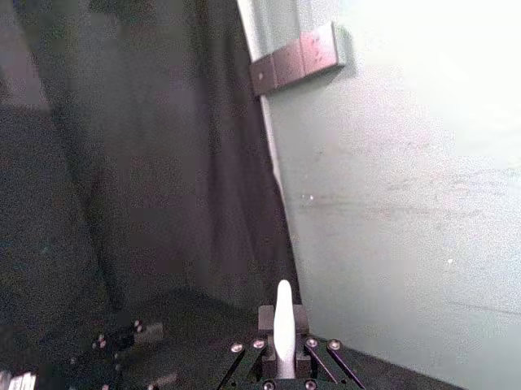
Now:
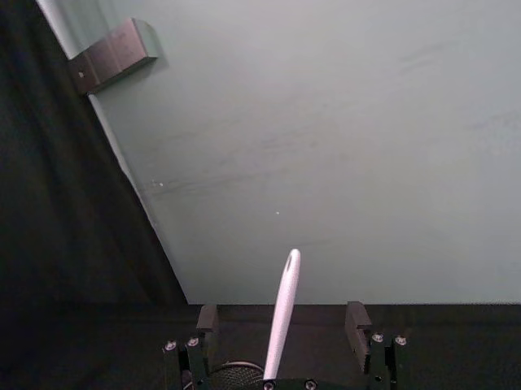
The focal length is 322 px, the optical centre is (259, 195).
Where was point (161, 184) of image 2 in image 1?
[311, 197]
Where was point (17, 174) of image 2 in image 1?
[186, 161]
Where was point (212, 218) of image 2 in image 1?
[360, 247]
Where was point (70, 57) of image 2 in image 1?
[254, 59]
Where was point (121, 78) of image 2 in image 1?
[299, 83]
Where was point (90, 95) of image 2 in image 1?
[262, 96]
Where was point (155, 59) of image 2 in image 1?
[343, 67]
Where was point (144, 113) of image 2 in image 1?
[313, 121]
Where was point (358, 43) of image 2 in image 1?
out of view
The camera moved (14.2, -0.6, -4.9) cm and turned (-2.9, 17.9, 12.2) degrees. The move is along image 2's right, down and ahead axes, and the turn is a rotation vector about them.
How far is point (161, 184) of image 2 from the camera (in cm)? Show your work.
Match in image 1: (311, 197)
Lens distortion: small
Corrected for the turn = (311, 197) rotated by (2.9, -17.9, -12.2) degrees = (208, 180)
Parallax in x = 208 − 161 = 47 px
Pixels from centre = 208 − 259 = -51 px
Depth = (focal length × move right − pixels from centre × move ahead) / parallax = (322 × 14.2 − (-51) × (-4.9)) / 47 = (4572.4 − 249.9) / 47 = 4322.5 / 47 = 92.0 cm
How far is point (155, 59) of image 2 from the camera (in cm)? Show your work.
Match in image 1: (343, 67)
Lens distortion: small
Corrected for the turn = (343, 67) rotated by (2.9, -17.9, -12.2) degrees = (211, 46)
Parallax in x = 211 − 155 = 56 px
Pixels from centre = 211 − 259 = -48 px
Depth = (focal length × move right − pixels from centre × move ahead) / parallax = (322 × 14.2 − (-48) × (-4.9)) / 56 = (4572.4 − 235.2) / 56 = 4337.2 / 56 = 77.5 cm
